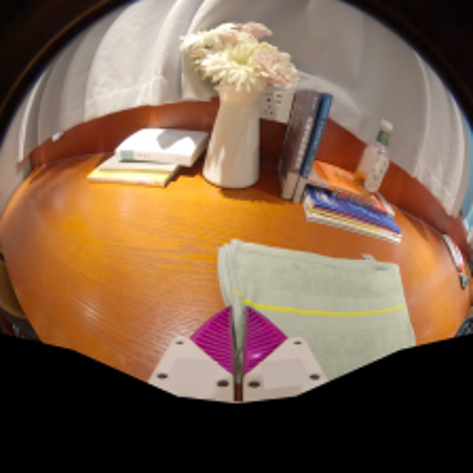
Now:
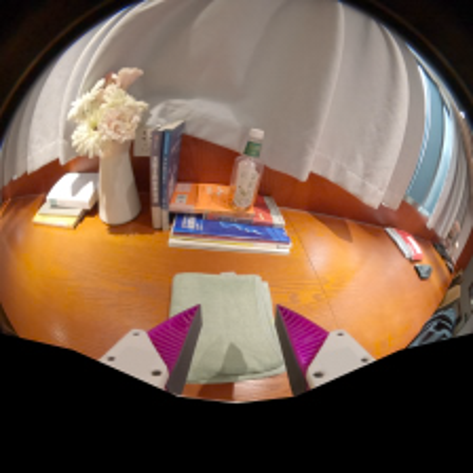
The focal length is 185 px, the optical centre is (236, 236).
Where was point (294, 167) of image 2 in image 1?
[408, 164]
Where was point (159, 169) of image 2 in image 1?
[311, 133]
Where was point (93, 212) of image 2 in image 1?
[193, 171]
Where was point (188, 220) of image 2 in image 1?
[321, 195]
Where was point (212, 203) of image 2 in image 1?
[340, 182]
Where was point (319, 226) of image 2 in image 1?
[408, 223]
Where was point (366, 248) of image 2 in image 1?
[435, 249]
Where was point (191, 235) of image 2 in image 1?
[329, 211]
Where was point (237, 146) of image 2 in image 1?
[357, 132]
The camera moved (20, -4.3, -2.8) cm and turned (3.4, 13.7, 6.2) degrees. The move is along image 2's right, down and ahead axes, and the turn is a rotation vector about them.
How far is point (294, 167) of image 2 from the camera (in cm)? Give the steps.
In image 1: (408, 164)
Lens distortion: too large to triangulate
Depth by eye ~ 41.0 cm
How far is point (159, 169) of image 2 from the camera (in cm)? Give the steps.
In image 1: (311, 133)
Lens distortion: too large to triangulate
Depth by eye ~ 33.5 cm
